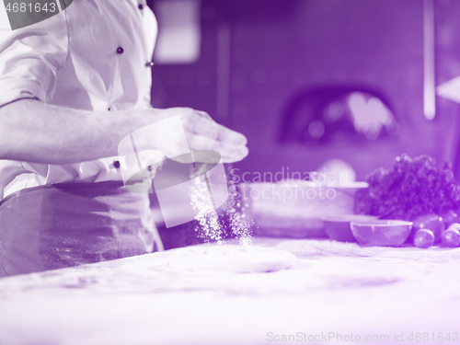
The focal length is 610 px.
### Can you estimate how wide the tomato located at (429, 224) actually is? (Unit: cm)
7.5 centimetres

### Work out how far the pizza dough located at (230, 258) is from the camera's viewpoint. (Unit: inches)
47.7 inches

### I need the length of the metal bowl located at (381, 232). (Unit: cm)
14.5 centimetres

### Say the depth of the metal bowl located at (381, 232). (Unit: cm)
150.9 centimetres

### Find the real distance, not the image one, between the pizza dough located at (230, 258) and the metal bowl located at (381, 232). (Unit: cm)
47.9 centimetres

